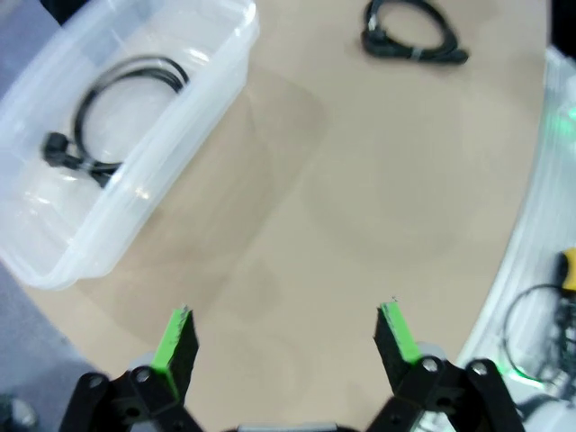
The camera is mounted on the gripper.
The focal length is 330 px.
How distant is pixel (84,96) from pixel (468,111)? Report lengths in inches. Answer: 19.8 in
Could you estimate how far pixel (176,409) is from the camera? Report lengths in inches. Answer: 3.0 in
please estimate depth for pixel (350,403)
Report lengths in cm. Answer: 29.8 cm
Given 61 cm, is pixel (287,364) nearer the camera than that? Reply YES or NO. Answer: YES
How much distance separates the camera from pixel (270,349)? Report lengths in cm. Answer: 30.9 cm
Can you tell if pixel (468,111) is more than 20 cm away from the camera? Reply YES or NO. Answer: YES
